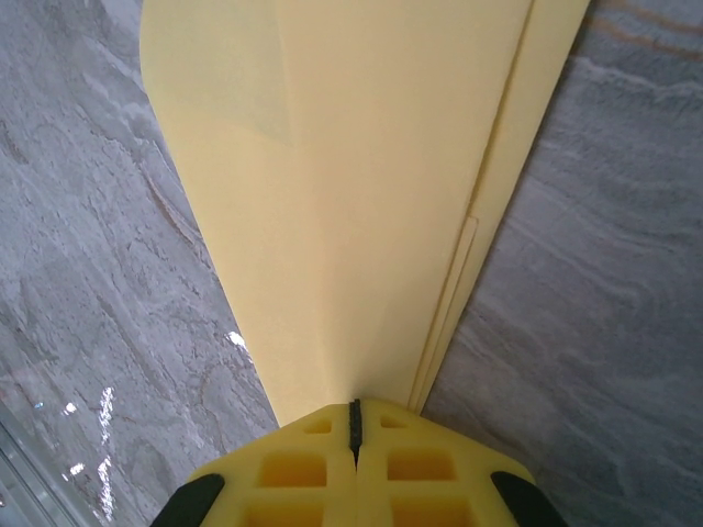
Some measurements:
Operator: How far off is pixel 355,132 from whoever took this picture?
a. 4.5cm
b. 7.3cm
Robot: b
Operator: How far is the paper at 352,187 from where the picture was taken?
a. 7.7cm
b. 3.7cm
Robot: a
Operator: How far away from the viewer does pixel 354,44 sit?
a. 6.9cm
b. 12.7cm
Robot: a
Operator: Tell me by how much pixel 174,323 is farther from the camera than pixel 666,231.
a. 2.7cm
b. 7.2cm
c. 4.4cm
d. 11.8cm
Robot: b
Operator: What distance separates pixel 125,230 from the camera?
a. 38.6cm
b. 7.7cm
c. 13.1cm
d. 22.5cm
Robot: c
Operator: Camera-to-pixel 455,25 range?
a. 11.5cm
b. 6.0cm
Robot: b
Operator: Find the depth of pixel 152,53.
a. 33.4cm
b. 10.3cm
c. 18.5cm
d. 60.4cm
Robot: b
